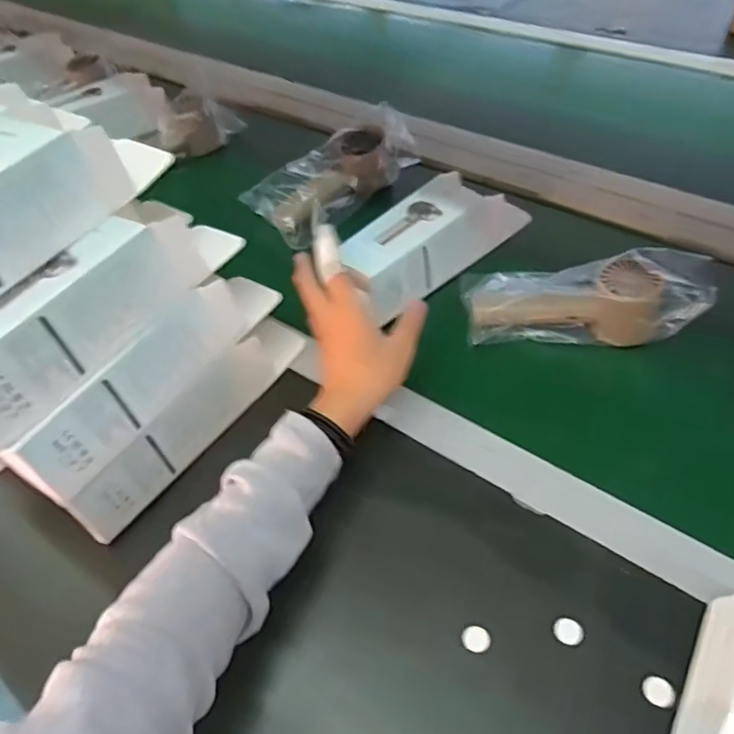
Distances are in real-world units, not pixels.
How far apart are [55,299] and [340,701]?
0.315 meters

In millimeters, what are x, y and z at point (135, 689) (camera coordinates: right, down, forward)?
(-109, 152, 282)

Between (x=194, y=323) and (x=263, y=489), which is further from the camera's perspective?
(x=194, y=323)

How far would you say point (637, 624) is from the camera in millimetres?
375

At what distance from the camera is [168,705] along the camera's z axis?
0.296m

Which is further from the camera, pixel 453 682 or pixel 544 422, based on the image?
pixel 544 422

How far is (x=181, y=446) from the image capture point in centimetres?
46.9

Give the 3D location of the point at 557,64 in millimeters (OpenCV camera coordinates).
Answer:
(420, -667, 1321)

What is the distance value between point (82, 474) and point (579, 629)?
0.337 m

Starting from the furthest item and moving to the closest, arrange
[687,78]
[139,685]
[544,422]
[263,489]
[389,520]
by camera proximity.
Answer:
[687,78] → [544,422] → [389,520] → [263,489] → [139,685]

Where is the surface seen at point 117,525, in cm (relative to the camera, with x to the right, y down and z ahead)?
(-18.4, 11.7, 44.1)

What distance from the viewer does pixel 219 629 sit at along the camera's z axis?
13.61 inches

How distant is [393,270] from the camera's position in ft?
1.775

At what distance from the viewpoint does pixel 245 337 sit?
1.601 ft

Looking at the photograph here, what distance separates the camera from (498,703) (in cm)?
38.1

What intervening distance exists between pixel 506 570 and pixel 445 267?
0.298m

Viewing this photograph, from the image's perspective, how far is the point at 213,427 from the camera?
0.489 metres

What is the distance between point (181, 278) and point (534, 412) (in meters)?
0.366

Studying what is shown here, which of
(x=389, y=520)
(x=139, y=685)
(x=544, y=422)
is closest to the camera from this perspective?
(x=139, y=685)

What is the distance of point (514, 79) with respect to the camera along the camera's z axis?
1.438 m

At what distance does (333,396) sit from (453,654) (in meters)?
0.195

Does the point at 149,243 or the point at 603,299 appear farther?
the point at 603,299

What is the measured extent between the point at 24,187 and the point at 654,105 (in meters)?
1.170
